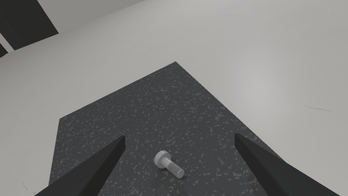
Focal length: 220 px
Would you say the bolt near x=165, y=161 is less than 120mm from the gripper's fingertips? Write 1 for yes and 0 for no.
1
